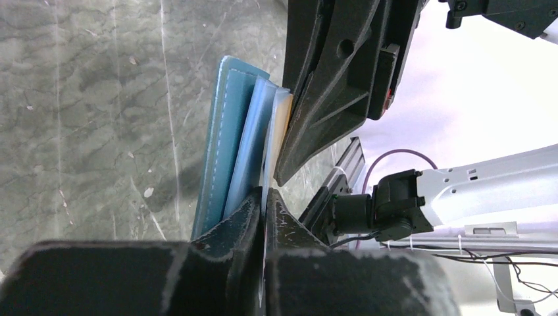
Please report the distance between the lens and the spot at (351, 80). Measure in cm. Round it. 17 centimetres.
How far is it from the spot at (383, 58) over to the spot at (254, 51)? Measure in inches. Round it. 8 inches.
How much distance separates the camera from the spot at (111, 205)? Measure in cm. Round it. 18 centimetres.
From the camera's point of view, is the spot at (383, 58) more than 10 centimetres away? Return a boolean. True
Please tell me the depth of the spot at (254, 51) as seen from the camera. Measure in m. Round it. 0.35 metres.
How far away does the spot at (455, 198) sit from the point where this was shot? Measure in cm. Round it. 35 centimetres.
